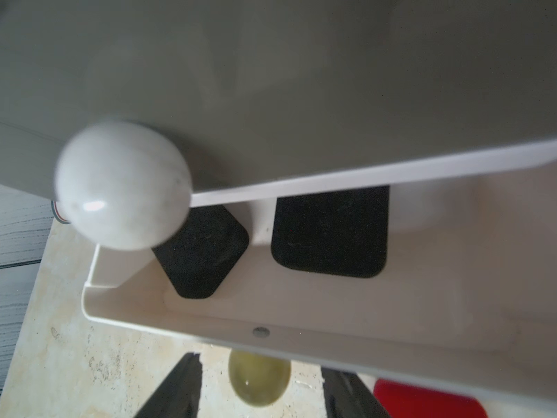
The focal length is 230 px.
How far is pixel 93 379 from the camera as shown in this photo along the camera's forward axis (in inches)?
10.99

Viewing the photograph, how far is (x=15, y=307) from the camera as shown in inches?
16.03

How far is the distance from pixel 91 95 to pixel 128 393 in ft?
1.085

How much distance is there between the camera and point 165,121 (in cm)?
5.3

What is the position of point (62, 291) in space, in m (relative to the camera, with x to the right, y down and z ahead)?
(-0.364, 0.129, 0.359)

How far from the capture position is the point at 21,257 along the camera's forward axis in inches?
16.41

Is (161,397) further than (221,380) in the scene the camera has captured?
No

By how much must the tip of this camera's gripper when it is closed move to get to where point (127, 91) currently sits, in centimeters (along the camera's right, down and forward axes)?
(-2.4, -7.8, -4.6)

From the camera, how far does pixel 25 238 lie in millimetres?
425

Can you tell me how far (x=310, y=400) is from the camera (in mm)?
180

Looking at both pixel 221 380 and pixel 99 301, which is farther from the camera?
pixel 221 380

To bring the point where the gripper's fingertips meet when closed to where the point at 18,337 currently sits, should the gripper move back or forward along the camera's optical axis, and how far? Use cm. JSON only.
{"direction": "forward", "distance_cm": 31.6}

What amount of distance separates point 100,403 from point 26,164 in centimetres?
33.6

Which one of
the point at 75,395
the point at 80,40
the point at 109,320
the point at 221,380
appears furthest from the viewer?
the point at 75,395

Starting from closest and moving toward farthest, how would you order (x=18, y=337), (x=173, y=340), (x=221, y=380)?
(x=221, y=380) → (x=173, y=340) → (x=18, y=337)

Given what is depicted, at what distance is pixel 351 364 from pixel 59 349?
460 millimetres

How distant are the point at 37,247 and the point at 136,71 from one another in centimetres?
62.0

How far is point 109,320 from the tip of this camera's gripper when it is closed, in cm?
10.0

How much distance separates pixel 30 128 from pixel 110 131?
0.030 meters

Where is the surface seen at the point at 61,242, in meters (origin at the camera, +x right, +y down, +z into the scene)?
(-0.401, 0.057, 0.398)

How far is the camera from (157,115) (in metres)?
0.051

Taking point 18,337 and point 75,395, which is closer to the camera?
point 75,395

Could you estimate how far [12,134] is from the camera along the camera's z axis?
0.061 m

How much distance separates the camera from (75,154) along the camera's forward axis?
0.154ft

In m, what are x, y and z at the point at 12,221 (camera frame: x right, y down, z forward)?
(-0.513, 0.021, 0.413)

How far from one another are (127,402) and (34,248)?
393mm

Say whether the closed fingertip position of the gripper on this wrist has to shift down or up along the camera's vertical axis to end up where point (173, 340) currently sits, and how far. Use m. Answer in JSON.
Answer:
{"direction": "down", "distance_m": 0.081}
